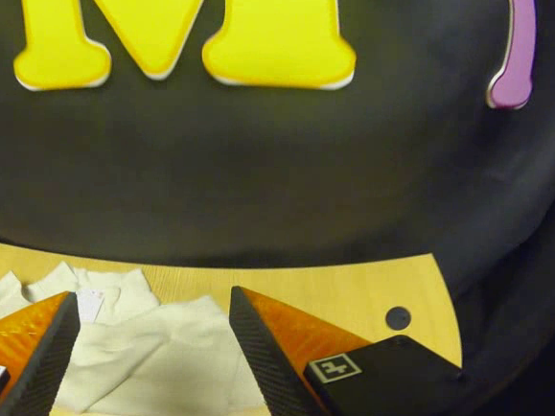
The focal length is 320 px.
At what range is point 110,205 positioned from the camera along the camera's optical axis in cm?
40.8

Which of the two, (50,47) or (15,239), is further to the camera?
(15,239)

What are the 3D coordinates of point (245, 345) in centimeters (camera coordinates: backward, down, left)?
(-13.2, 7.4, 0.8)

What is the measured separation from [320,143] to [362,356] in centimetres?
31.8

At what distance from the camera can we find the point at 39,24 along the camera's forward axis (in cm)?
18.8

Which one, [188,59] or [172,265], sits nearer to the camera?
[188,59]

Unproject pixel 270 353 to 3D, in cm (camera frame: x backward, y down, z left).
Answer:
(-10.4, 6.1, -0.3)

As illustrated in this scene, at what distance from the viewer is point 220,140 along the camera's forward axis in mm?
348

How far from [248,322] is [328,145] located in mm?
293

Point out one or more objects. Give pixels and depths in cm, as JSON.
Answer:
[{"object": "table", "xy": [334, 293], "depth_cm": 54.1}]

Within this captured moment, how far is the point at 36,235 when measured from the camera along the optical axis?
0.443 metres

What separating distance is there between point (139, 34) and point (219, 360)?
47.7 cm

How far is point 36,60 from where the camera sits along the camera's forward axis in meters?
0.218

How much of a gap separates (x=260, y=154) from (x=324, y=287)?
31.6 cm

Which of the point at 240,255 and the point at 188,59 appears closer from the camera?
the point at 188,59

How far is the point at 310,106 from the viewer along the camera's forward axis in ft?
1.088

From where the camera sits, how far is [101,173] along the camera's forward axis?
358mm

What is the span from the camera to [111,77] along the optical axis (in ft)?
0.852
